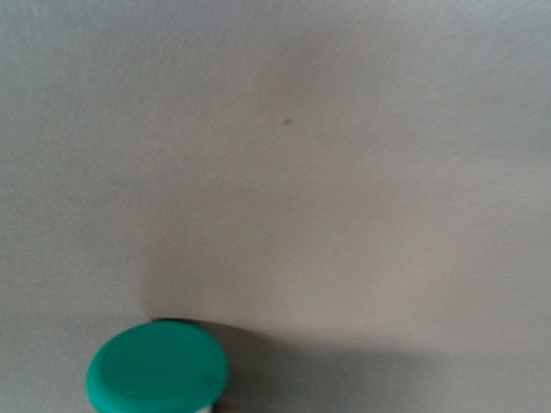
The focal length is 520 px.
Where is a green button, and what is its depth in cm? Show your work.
Location: (161, 372)
Endpoints: (93, 406), (217, 343)
Span in pixels = √((217 - 93)² + (406 - 343)²) = 139 px
True span ≈ 3.7 cm
Depth = focal length × true span / span in pixels = 520 × 3.7 / 139 = 13.8 cm
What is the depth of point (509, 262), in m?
0.137
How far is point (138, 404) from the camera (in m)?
0.133
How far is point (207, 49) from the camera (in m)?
0.121
